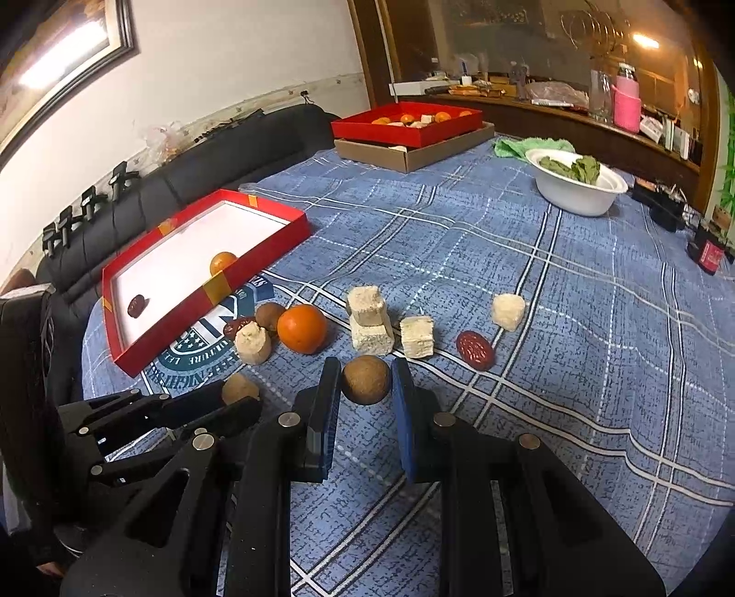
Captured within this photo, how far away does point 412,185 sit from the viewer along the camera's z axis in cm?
36.3

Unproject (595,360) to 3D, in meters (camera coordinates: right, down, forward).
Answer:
(0.158, 0.041, 0.141)

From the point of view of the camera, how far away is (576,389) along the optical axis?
132 millimetres

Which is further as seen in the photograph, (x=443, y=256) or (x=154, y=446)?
(x=443, y=256)

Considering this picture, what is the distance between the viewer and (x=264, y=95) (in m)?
1.122

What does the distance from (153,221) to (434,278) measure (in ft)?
4.094

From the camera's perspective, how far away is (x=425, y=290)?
216 mm

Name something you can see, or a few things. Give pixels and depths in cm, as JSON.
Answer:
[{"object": "smooth brown fruit", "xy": [366, 379], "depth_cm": 11.1}]

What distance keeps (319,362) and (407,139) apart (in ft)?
1.303

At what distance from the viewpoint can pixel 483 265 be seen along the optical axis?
227 millimetres

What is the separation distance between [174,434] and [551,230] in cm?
39.1

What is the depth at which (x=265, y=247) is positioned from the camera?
0.908 ft

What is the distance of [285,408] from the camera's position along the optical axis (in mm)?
164

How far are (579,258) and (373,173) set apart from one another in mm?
333

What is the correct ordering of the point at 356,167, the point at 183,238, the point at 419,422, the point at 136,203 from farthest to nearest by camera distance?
the point at 136,203, the point at 356,167, the point at 183,238, the point at 419,422

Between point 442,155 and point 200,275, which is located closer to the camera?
point 200,275

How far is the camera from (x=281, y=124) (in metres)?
1.107

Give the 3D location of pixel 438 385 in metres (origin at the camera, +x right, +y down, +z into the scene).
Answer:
(0.045, 0.051, 0.159)
